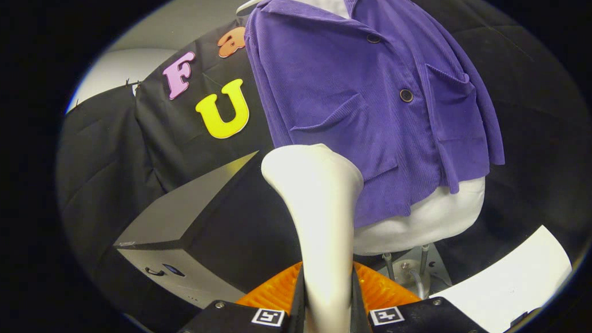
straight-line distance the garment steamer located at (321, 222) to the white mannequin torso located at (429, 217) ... 0.289 m
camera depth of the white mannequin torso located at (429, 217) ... 0.274 m
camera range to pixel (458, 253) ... 0.655 m
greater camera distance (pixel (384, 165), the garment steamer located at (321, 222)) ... pixel (384, 165)
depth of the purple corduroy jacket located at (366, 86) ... 0.250 m
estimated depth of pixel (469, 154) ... 0.222 m
